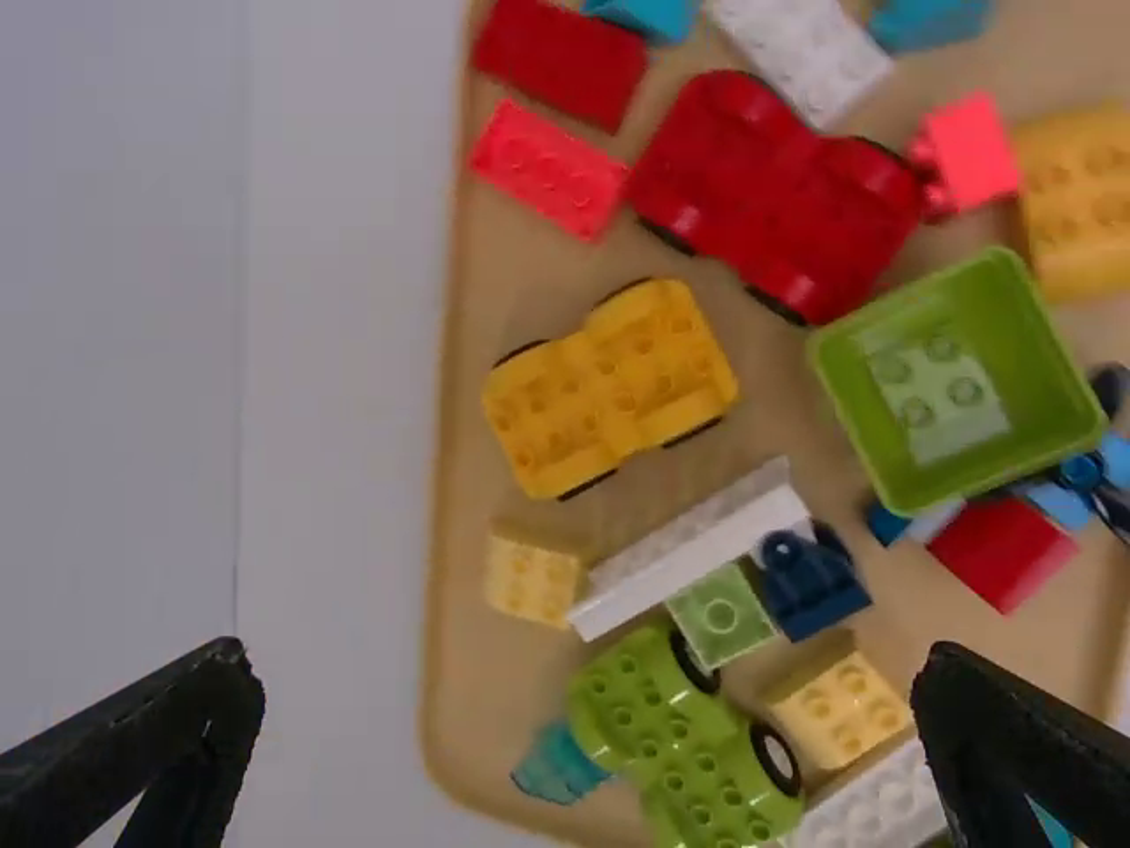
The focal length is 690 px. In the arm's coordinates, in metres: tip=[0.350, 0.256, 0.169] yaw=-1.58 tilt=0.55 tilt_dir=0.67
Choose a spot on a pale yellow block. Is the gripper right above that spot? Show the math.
Pale yellow block: pixel (532, 575)
Going straight down, the gripper lands at: (741, 516)
Gap right in the image ~ -0.088 m
Gap up in the image ~ -0.033 m
Image right, in the arm's axes = (cos(yaw), sin(yaw)) = (cos(-1.58), sin(-1.58)) = (-0.009, -1.000)
Image up, in the arm's axes = (-sin(yaw), cos(yaw)) = (1.000, -0.009)
Move = gap right * image right + gap up * image up = -0.088 * (-0.009, -1.000) + (-0.033) * (1.000, -0.009) = (-0.032, 0.088) m
New position = tip + move = (0.350, 0.256) + (-0.032, 0.088) = (0.318, 0.344) m
Length of the move = sqrt((-0.032)**2 + 0.088**2) = 0.094 m
Lined up (within 0.02 m)? 0.094 >= 0.02, so no
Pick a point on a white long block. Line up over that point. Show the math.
White long block: pixel (689, 546)
Going straight down, the gripper lands at: (741, 516)
Gap right in the image ~ -0.017 m
Gap up in the image ~ -0.012 m
Image right, in the arm's axes = (cos(yaw), sin(yaw)) = (cos(-1.58), sin(-1.58)) = (-0.009, -1.000)
Image up, in the arm's axes = (-sin(yaw), cos(yaw)) = (1.000, -0.009)
Move = gap right * image right + gap up * image up = -0.017 * (-0.009, -1.000) + (-0.012) * (1.000, -0.009) = (-0.012, 0.017) m
New position = tip + move = (0.350, 0.256) + (-0.012, 0.017) = (0.338, 0.273) m
Length of the move = sqrt((-0.012)**2 + 0.017**2) = 0.021 m
Lined up before moving (within 0.02 m)? 0.021 >= 0.02, so no
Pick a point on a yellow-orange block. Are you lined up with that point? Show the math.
Yellow-orange block: pixel (1077, 196)
Going straight down, the gripper lands at: (741, 516)
Gap right in the image ~ 0.102 m
Gap up in the image ~ 0.103 m
Image right, in the arm's axes = (cos(yaw), sin(yaw)) = (cos(-1.58), sin(-1.58)) = (-0.009, -1.000)
Image up, in the arm's axes = (-sin(yaw), cos(yaw)) = (1.000, -0.009)
Move = gap right * image right + gap up * image up = 0.102 * (-0.009, -1.000) + 0.103 * (1.000, -0.009) = (0.102, -0.103) m
New position = tip + move = (0.350, 0.256) + (0.102, -0.103) = (0.452, 0.153) m
Length of the move = sqrt(0.102**2 + (-0.103)**2) = 0.145 m
Lined up (within 0.02 m)? 0.145 >= 0.02, so no
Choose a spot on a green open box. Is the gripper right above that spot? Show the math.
Green open box: pixel (954, 378)
Going straight down, the gripper lands at: (741, 516)
Gap right in the image ~ 0.067 m
Gap up in the image ~ 0.046 m
Image right, in the arm's axes = (cos(yaw), sin(yaw)) = (cos(-1.58), sin(-1.58)) = (-0.009, -1.000)
Image up, in the arm's axes = (-sin(yaw), cos(yaw)) = (1.000, -0.009)
Move = gap right * image right + gap up * image up = 0.067 * (-0.009, -1.000) + 0.046 * (1.000, -0.009) = (0.045, -0.067) m
New position = tip + move = (0.350, 0.256) + (0.045, -0.067) = (0.395, 0.189) m
Length of the move = sqrt(0.045**2 + (-0.067)**2) = 0.081 m
Lined up (within 0.02 m)? 0.081 >= 0.02, so no
